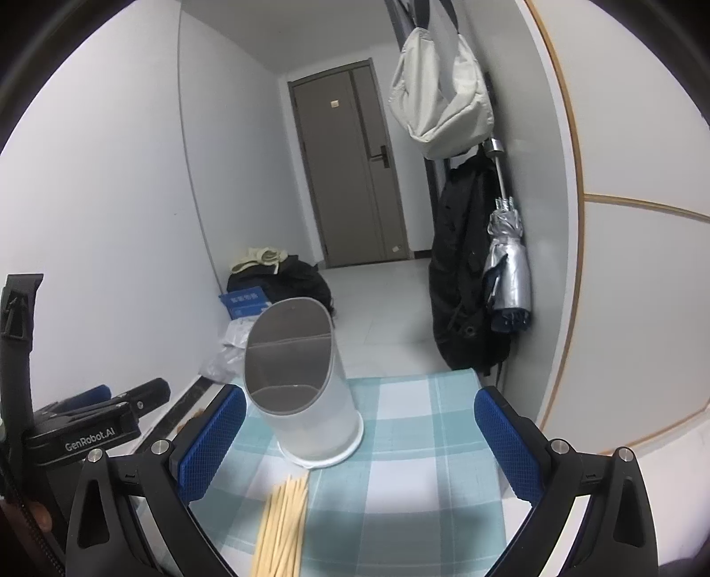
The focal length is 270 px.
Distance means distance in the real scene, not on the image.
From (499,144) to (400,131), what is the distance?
2.066 metres

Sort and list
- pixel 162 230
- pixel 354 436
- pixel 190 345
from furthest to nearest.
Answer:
pixel 190 345 → pixel 162 230 → pixel 354 436

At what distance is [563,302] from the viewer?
0.924ft

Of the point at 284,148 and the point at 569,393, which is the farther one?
the point at 284,148

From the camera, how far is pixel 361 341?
134.8 cm

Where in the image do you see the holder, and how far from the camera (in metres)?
(297, 377), 0.294 metres

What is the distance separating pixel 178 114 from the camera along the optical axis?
925mm

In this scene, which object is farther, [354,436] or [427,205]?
[427,205]

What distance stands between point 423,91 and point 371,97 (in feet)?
6.977

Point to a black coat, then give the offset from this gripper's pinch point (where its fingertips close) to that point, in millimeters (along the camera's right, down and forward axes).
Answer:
(466, 266), offset (188, -110, 334)

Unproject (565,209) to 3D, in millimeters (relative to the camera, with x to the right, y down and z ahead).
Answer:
(237, -114, 238)

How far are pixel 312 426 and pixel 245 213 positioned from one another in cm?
169.2

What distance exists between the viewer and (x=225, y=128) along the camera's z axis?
1329 mm

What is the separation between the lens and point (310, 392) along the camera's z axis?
0.828ft

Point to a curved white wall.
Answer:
(621,310)

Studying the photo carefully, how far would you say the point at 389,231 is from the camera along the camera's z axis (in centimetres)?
248.1

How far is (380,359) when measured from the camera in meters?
1.181

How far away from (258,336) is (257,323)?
0.016m

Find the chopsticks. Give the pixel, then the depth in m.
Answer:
(284,528), 0.203 m

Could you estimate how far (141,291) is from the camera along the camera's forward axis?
85.2cm

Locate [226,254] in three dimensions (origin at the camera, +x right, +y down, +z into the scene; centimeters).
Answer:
(-77.3, -30.6, 141.5)
